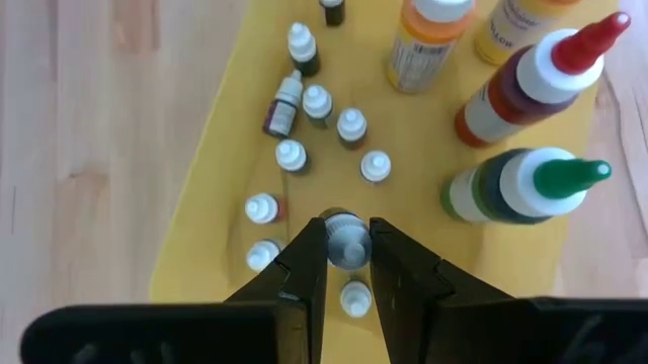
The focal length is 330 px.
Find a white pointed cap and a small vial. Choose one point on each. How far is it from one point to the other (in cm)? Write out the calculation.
White pointed cap: pixel (356, 293), depth: about 18.3 cm
Small vial: pixel (316, 99), depth: about 19.4 cm
Difference across the image: about 11.3 cm
Depth difference = 19.4 - 18.3 = 1.1 cm
Total distance = sqrt(difference across the image^2 + depth difference^2) = sqrt(11.3^2 + 1.1^2) = 11.4 cm
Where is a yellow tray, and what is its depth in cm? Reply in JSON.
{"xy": [509, 254], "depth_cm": 21.4}
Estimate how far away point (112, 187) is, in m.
0.244
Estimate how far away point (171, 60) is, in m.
0.253
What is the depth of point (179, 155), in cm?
24.3
